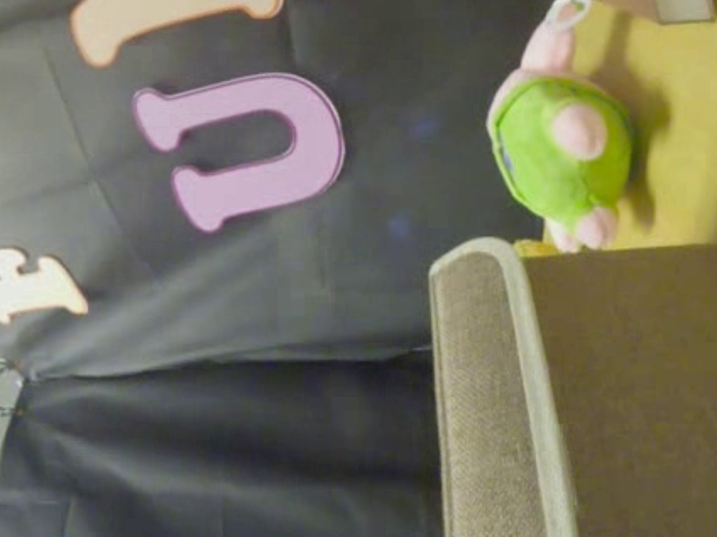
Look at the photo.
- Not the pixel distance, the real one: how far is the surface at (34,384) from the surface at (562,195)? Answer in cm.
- roughly 147.2cm
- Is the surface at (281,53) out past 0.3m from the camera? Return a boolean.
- true
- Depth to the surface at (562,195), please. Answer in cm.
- roughly 40.3cm
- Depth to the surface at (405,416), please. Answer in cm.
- roughly 100.0cm
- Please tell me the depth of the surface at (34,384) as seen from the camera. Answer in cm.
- roughly 134.3cm
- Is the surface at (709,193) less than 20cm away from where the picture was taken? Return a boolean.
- false
